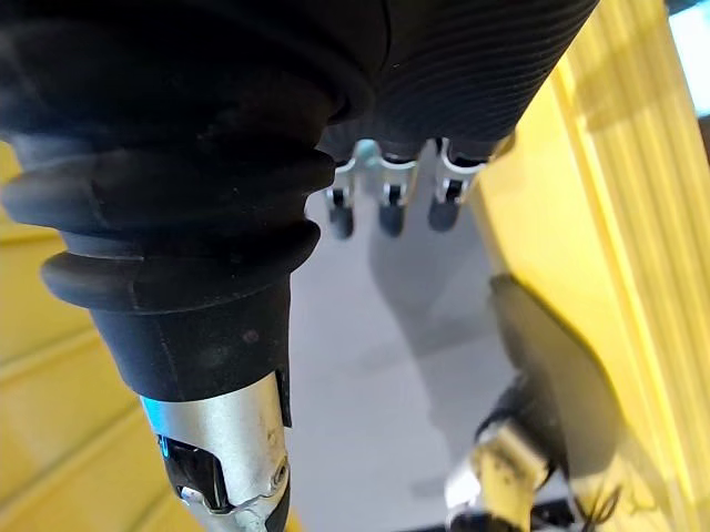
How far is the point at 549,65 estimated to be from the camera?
81 mm

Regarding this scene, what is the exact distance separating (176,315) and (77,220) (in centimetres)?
2.5

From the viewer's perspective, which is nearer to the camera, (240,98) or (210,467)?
(240,98)

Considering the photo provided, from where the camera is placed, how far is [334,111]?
6.8cm

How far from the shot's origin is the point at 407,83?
78 millimetres

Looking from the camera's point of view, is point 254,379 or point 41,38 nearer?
point 41,38

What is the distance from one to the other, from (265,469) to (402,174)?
0.12 meters

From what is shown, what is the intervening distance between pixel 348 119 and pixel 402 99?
0.058ft

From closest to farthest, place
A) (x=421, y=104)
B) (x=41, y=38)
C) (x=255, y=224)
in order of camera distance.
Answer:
(x=41, y=38) < (x=255, y=224) < (x=421, y=104)

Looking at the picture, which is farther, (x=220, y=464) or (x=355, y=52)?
(x=220, y=464)

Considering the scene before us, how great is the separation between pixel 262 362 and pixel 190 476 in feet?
0.12

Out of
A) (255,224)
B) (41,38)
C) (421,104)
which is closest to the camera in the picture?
(41,38)

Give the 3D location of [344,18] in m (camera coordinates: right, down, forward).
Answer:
(0.000, -0.039, 0.049)

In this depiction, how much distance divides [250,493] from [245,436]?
0.02 m

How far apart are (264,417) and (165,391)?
1.03 inches

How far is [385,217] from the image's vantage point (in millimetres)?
183

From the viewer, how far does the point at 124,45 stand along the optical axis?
1.58 inches

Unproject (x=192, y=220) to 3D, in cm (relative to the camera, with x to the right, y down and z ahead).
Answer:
(-2.5, -0.9, 5.4)

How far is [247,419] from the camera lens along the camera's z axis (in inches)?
3.41

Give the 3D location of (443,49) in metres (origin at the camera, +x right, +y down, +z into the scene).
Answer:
(0.019, -0.046, 0.067)

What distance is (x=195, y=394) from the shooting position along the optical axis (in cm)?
7.8

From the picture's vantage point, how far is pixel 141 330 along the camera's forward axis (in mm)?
69

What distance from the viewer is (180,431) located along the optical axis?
8.2cm
